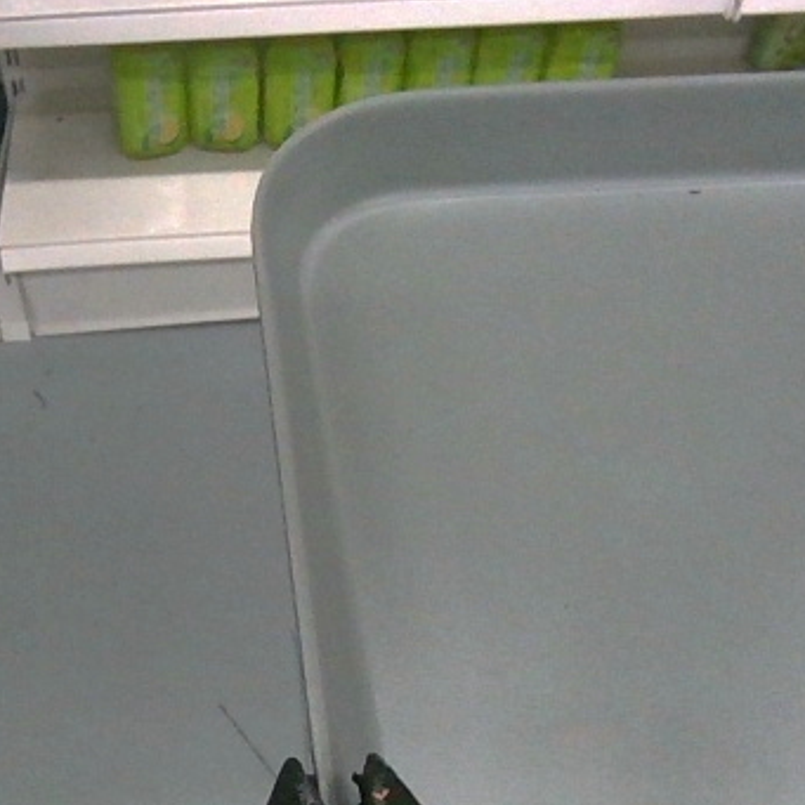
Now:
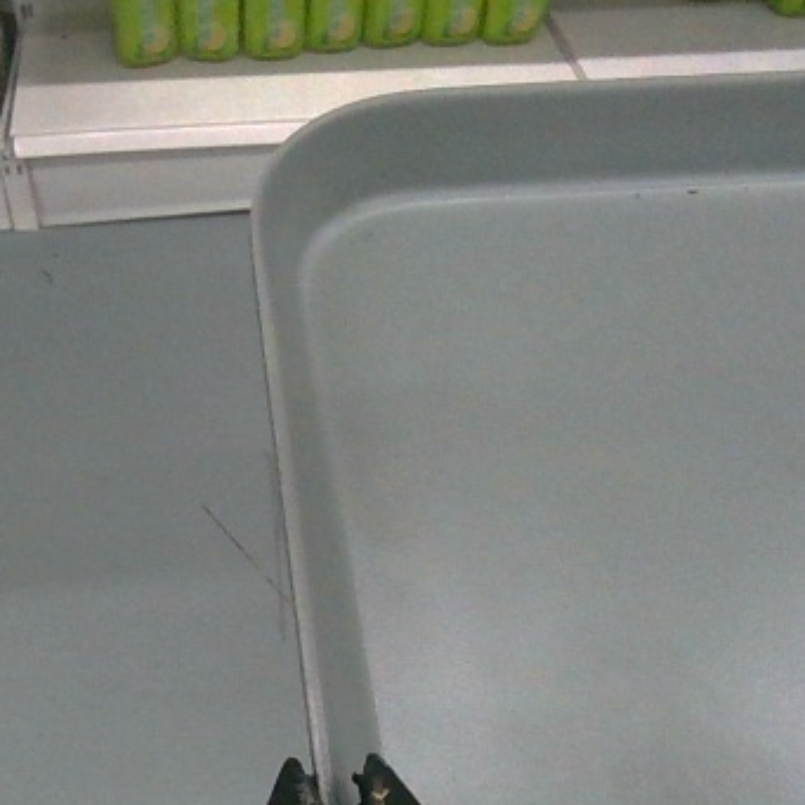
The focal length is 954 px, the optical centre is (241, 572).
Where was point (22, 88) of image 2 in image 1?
[11, 184]
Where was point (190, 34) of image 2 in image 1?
[202, 123]
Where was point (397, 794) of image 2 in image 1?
on the gripper
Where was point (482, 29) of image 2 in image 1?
hidden
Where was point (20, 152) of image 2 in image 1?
[8, 266]
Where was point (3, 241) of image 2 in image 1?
out of view
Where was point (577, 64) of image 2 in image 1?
hidden
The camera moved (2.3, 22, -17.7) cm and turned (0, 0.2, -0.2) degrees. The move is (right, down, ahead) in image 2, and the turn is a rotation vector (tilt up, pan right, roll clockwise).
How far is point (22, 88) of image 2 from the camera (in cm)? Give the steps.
Same point in image 1: (11, 184)
Lens distortion: small
Corrected for the turn = (11, 184) rotated by (0, -0.2, 0.2) degrees = (9, 183)
Disparity in y = 183 − 88 = 95 px
Pixels from centre = 183 − 572 = -389 px
Depth = (focal length × move down − pixels from centre × move ahead) ÷ disparity = (954 × 22 − (-389) × (-17.7)) ÷ 95 = (20988 − 6885.3) ÷ 95 = 14102.7 ÷ 95 = 148.4 cm
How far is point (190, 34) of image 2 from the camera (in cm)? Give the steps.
Same point in image 1: (202, 123)
Lens distortion: small
Corrected for the turn = (202, 123) rotated by (0, -0.2, 0.2) degrees = (200, 123)
Disparity in y = 123 − 34 = 89 px
Pixels from centre = 123 − 572 = -449 px
Depth = (focal length × move down − pixels from centre × move ahead) ÷ disparity = (954 × 22 − (-449) × (-17.7)) ÷ 89 = (20988 − 7947.3) ÷ 89 = 13040.7 ÷ 89 = 146.5 cm
